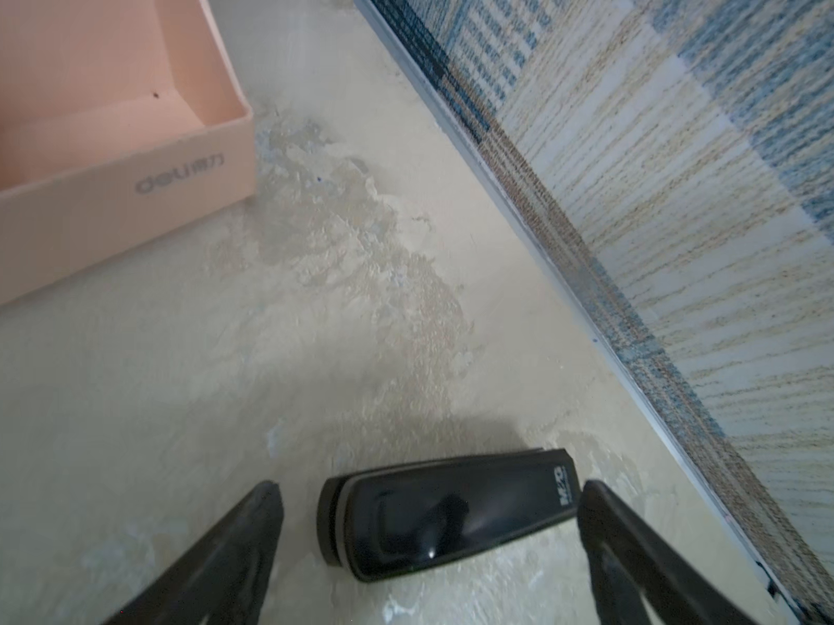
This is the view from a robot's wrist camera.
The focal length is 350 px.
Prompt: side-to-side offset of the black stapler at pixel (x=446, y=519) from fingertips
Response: right 0.2 inches

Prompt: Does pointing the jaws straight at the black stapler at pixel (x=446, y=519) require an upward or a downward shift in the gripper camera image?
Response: down

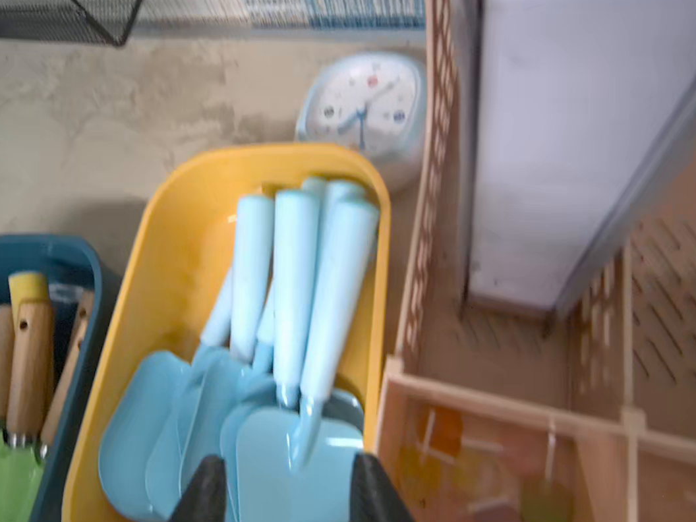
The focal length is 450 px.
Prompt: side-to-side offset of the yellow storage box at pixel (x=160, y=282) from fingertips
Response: left 3.5 inches

